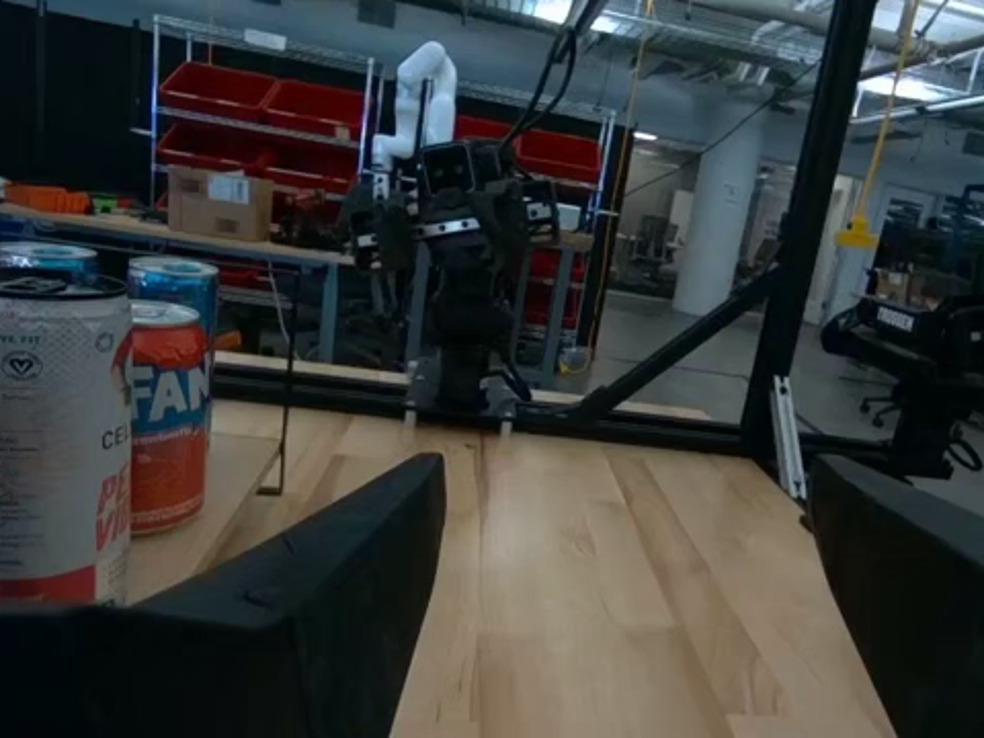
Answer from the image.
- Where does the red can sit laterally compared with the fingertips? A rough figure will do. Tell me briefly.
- Close to 228 millimeters to the left.
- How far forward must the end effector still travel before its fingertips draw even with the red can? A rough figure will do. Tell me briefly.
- 231 millimeters or so.
